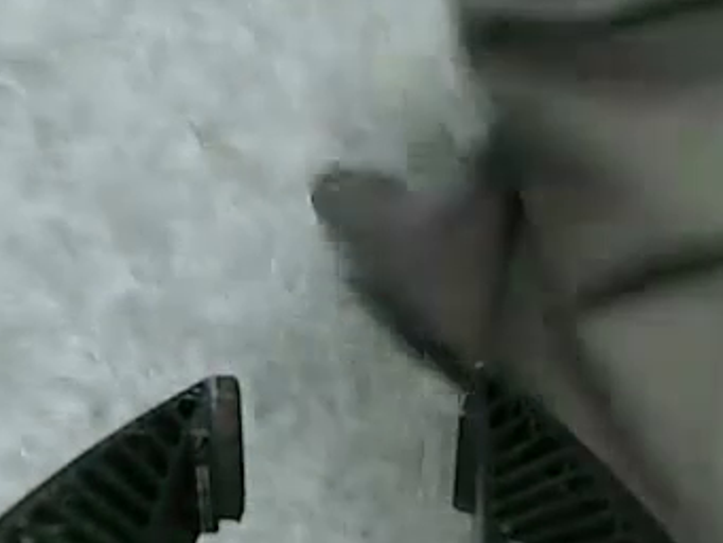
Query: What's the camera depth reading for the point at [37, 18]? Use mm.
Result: 238 millimeters
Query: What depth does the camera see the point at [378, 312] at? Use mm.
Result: 245 millimeters
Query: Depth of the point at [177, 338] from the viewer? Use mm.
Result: 227 millimeters
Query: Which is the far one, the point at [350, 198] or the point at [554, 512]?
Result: The point at [350, 198]
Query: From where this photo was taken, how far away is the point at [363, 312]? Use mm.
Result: 244 millimeters
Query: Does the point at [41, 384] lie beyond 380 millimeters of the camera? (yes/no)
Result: No
